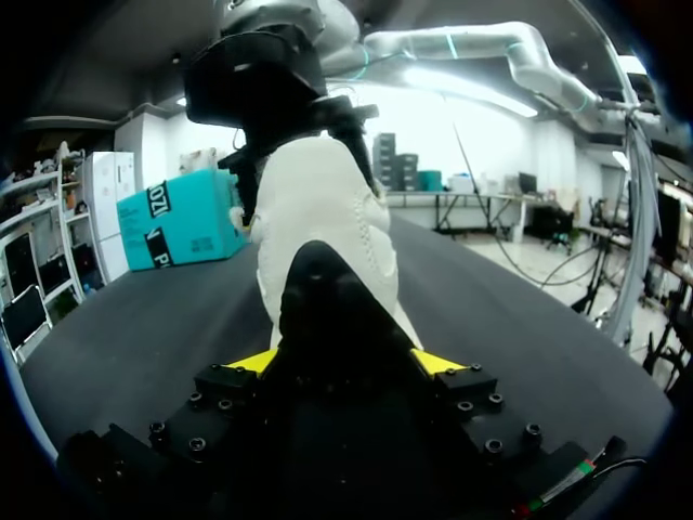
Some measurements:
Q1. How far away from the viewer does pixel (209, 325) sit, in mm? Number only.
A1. 170

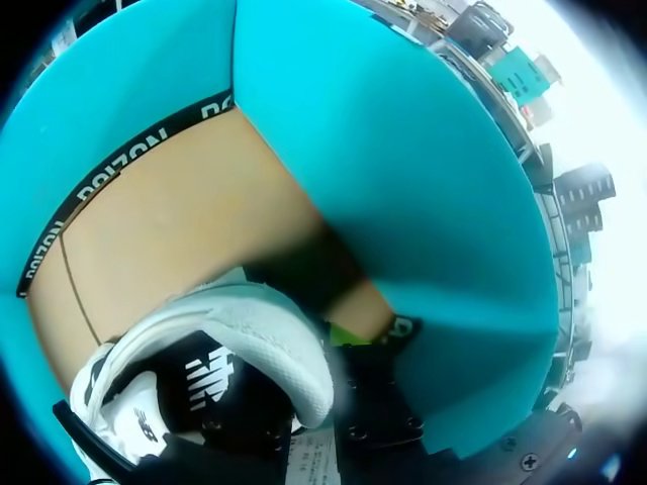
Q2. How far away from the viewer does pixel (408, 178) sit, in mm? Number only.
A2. 92

